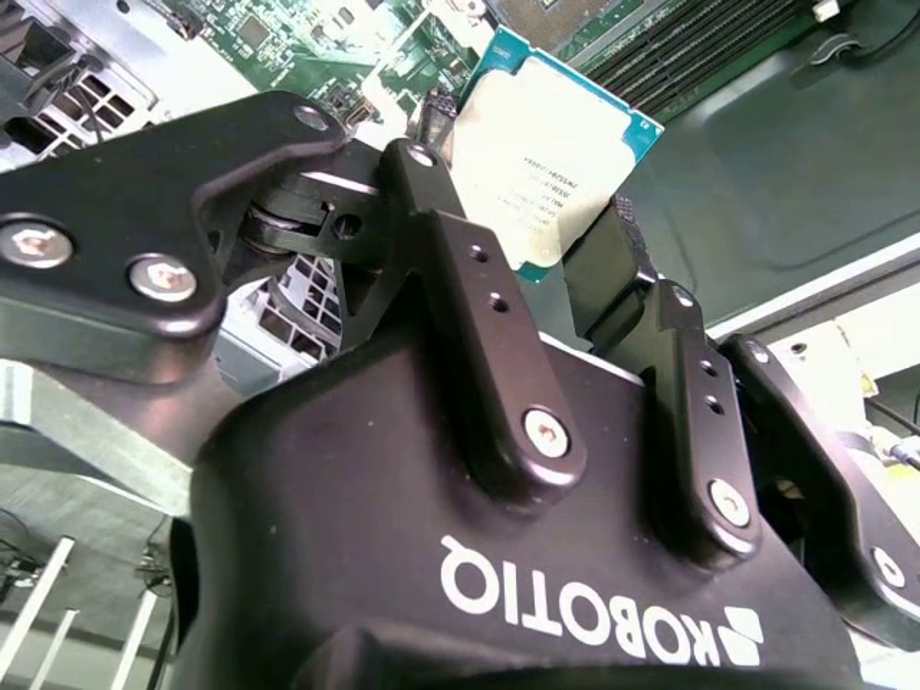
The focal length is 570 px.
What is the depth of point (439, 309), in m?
0.076
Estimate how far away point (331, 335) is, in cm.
34.6
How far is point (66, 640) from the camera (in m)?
3.227
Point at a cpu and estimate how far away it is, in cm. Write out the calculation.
Location: (554, 144)
Edges: (459, 115), (603, 206)
Size in the image = sqrt((603 - 459)^2 + (206 - 115)^2) = 170 px
Actual size ≈ 4.2 cm
Depth = focal length * actual size / size in the image = 570 * 4.2 / 170 = 14.1 cm
